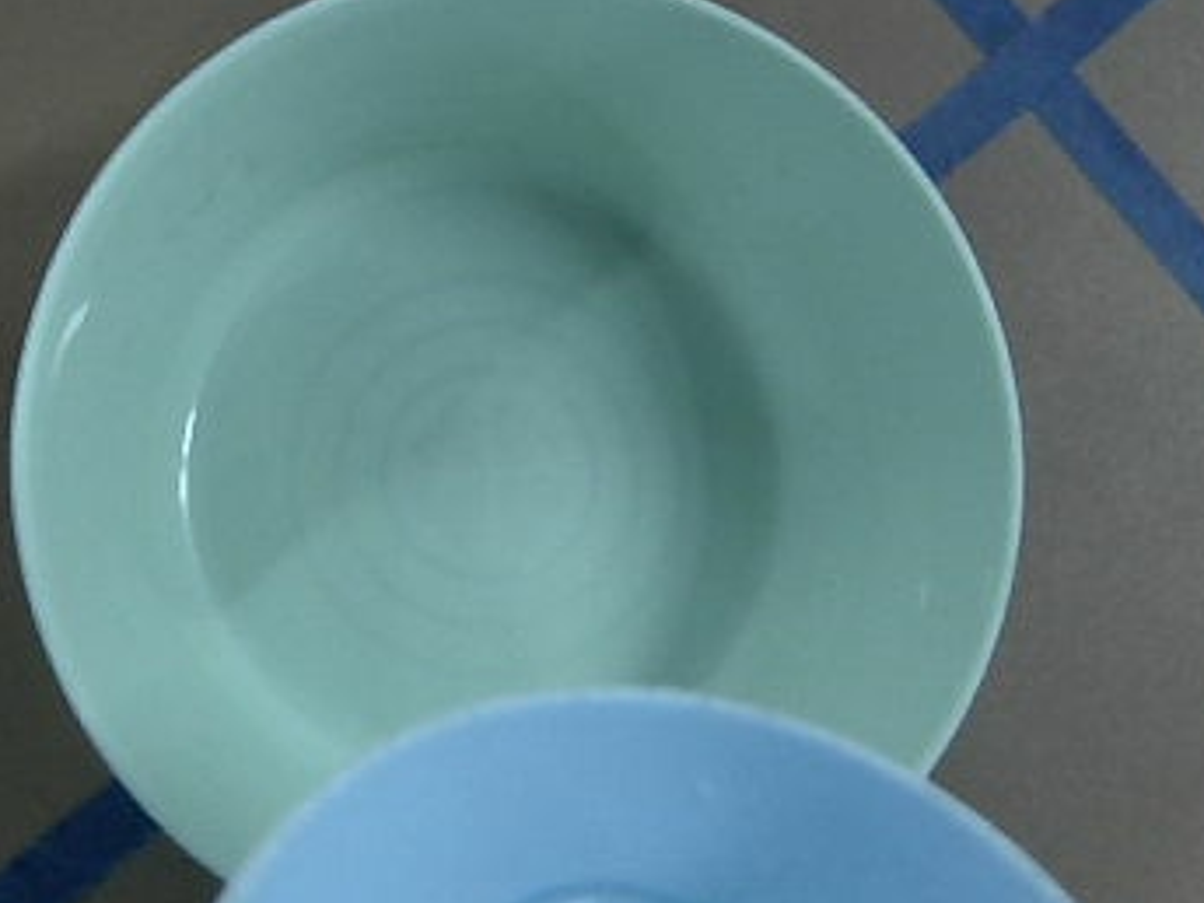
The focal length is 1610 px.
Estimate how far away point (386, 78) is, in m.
0.209
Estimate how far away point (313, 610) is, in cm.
22.2
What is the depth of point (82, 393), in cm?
19.8
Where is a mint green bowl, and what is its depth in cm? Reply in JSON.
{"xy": [509, 334], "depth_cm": 23.1}
